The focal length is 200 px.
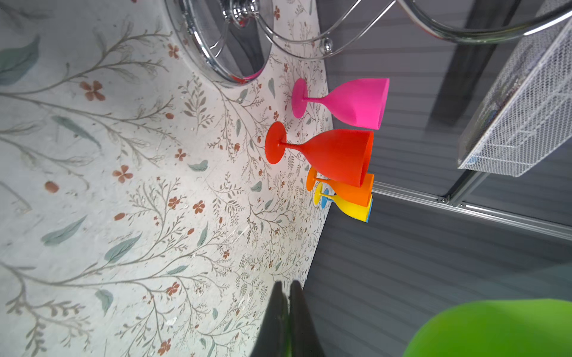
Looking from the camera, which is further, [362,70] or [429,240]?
[429,240]

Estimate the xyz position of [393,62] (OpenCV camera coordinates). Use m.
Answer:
(0.260, -0.263, 0.483)

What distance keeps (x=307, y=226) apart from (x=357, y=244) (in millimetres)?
327

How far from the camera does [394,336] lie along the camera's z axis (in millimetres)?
690

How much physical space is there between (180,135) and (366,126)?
301mm

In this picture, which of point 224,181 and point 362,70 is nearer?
point 224,181

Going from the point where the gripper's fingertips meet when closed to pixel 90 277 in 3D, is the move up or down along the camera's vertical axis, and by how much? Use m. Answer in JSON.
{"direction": "down", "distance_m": 0.027}

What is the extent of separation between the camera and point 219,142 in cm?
26.1

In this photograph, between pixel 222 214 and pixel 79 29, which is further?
pixel 222 214

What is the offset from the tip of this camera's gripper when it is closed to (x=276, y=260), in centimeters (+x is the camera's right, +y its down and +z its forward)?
(-2.3, 14.0, 40.4)

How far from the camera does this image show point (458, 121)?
1.754 ft

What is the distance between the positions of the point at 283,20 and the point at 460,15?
1.091 ft

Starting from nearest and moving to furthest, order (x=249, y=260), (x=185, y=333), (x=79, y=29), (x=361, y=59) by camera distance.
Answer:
(x=79, y=29) → (x=185, y=333) → (x=249, y=260) → (x=361, y=59)

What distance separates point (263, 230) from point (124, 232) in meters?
0.255

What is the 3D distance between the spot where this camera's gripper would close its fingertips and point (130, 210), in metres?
0.171

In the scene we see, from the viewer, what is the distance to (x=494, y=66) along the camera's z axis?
0.409 meters

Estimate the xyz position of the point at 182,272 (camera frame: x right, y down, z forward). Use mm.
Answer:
(-130, 111, 252)

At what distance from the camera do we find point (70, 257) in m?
0.155

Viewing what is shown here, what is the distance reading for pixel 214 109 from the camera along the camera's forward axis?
245 mm

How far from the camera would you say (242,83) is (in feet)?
0.853

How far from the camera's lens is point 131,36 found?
6.28 inches

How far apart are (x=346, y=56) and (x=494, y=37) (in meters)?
0.429

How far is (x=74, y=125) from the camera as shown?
0.142 m

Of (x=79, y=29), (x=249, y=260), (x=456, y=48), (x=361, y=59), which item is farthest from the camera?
(x=361, y=59)

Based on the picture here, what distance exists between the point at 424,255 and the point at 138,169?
933mm

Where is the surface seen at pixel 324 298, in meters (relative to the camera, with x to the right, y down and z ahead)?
(0.154, 0.447, 0.801)

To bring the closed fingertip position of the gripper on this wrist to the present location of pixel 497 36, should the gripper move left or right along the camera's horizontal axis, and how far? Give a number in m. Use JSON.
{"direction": "right", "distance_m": 0.150}
